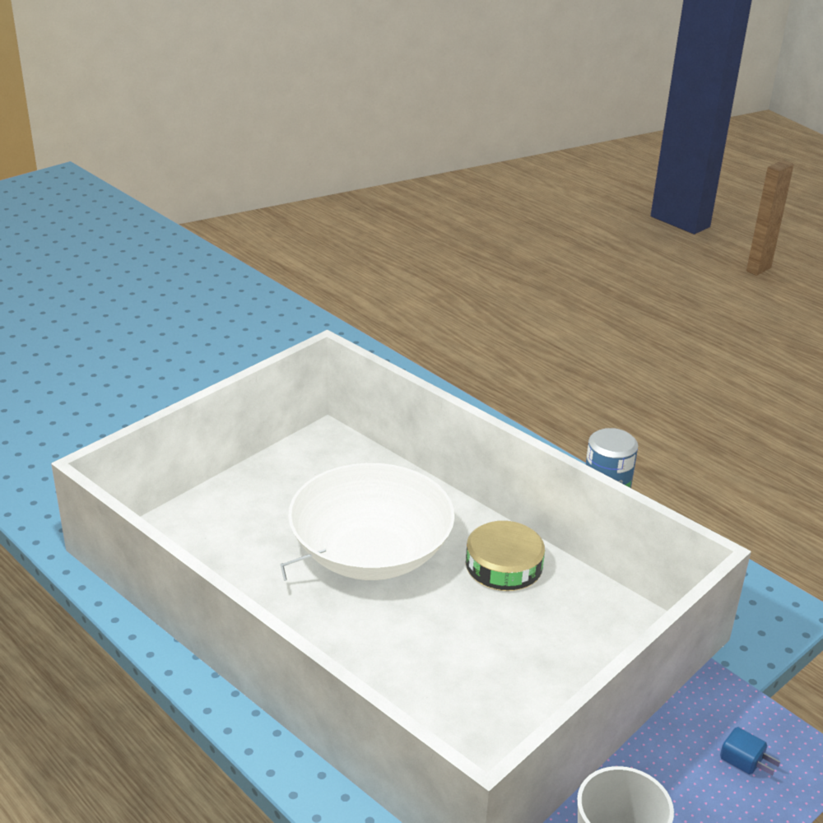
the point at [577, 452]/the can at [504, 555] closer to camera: the can at [504, 555]
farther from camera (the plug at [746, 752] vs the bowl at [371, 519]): the bowl
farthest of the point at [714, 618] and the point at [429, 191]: the point at [429, 191]
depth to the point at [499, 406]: 2.69 m
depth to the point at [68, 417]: 1.55 m
